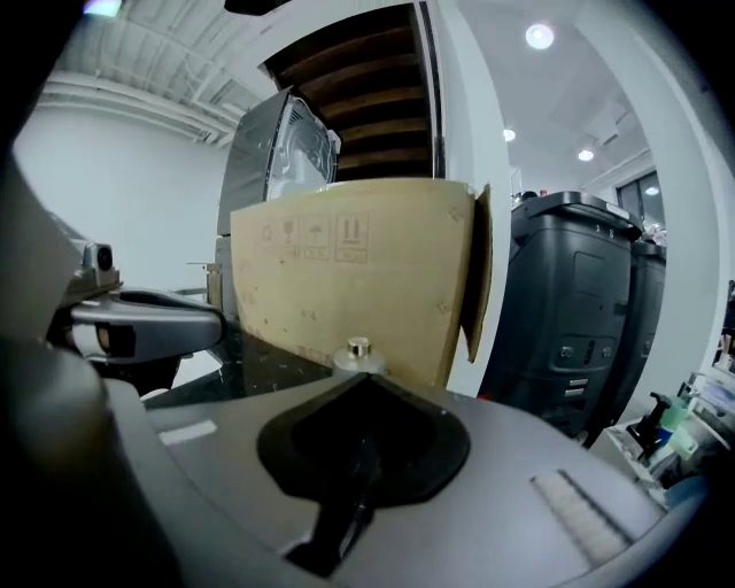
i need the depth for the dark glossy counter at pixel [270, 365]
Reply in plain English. Depth: 273 millimetres.
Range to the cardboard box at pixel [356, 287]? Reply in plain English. That's 259 millimetres.
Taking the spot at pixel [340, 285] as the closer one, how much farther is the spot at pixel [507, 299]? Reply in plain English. Looks like 277 millimetres.
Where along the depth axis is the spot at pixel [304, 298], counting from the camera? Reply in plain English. Maybe 294 millimetres.
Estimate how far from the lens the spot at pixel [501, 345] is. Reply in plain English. It's roughly 542 millimetres from the lens.
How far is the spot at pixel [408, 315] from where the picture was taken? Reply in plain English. Roughly 245 millimetres.
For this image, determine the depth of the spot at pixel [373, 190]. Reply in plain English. Estimated at 216 millimetres.
